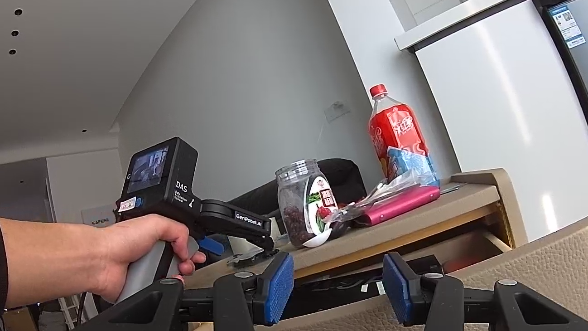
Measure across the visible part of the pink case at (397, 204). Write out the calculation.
Actual size ≈ 11.6 cm
Edges: (357, 222), (439, 187)
Size in pixels = √((439 - 357)² + (222 - 187)²) = 89 px
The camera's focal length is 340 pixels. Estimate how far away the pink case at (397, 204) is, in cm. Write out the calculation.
Distance from the camera = focal length · actual size / size in pixels = 340 · 11.6 / 89 = 44.3 cm
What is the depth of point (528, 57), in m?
0.89
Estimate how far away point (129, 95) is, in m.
3.55
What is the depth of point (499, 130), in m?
0.99
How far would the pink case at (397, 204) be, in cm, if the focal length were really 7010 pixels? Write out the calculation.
Distance from the camera = focal length · actual size / size in pixels = 7010 · 11.6 / 89 = 913.7 cm
